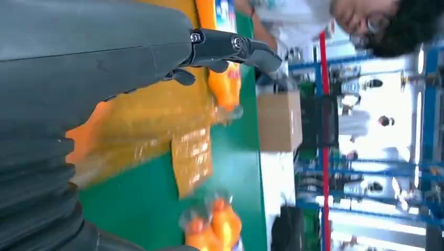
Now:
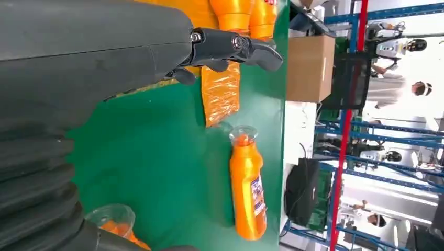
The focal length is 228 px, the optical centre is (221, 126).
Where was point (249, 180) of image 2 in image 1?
[229, 246]
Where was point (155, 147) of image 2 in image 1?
[125, 232]
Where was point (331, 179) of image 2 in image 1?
[319, 218]
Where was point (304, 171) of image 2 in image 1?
[288, 221]
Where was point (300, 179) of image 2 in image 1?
[284, 229]
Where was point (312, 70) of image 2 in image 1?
[282, 123]
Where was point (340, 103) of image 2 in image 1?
[316, 141]
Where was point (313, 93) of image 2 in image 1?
[285, 144]
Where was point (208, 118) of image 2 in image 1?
[180, 189]
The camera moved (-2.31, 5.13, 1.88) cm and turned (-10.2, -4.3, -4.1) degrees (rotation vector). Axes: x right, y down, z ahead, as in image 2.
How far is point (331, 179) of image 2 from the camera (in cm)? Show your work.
Match in image 1: (319, 218)
Lens distortion: small
With the camera's turn undone = (319, 218) rotated by (10.2, 4.3, 4.1) degrees = (328, 183)
Parallax in y = 183 − 179 = 4 px, too small to triangulate
Depth ≈ 254.9 cm
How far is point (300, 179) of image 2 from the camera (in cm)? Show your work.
Match in image 1: (284, 229)
Lens distortion: small
With the camera's turn undone = (284, 229) rotated by (10.2, 4.3, 4.1) degrees = (292, 190)
Parallax in y = 190 − 179 = 11 px
Pixels from centre = 190 − 126 = 64 px
Depth = (focal length × move down − pixels from centre × move ahead) / parallax = (228 × 5.13 − 64 × 1.88) / 11 = (1169.64 − 120.32) / 11 = 1049.32 / 11 = 95.4 cm
